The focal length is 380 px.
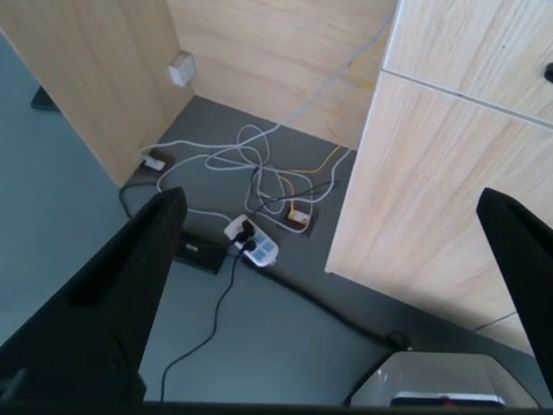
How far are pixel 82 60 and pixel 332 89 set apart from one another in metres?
0.626

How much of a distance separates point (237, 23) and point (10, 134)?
0.838 m

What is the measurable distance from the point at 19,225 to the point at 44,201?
0.093 meters

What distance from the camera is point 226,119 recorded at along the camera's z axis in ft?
4.317

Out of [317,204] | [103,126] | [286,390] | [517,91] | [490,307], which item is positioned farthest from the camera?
[317,204]

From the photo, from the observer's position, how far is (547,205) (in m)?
0.512

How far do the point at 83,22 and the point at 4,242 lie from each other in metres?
0.661

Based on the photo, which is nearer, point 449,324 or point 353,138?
point 449,324

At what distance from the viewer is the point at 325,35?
3.147ft

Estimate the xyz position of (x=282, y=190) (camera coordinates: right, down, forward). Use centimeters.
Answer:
(2.2, -5.1, 119.1)

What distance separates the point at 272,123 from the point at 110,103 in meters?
0.493

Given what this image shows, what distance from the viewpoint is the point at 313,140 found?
4.163 ft

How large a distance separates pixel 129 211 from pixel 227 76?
51.3 centimetres

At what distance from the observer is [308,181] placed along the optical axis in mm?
1203

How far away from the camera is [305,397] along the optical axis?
0.956m

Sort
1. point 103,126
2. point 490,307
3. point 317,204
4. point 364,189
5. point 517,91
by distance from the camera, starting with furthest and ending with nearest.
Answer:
point 317,204 > point 103,126 > point 490,307 > point 364,189 > point 517,91

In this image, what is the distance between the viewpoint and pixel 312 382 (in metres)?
0.969

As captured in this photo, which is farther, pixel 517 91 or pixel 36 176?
pixel 36 176

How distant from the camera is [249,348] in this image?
39.70 inches

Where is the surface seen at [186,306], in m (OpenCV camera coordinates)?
(-0.242, 0.267, 1.061)

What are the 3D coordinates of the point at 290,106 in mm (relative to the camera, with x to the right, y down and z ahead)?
(48, -316, 1213)

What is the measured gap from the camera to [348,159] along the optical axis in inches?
48.86
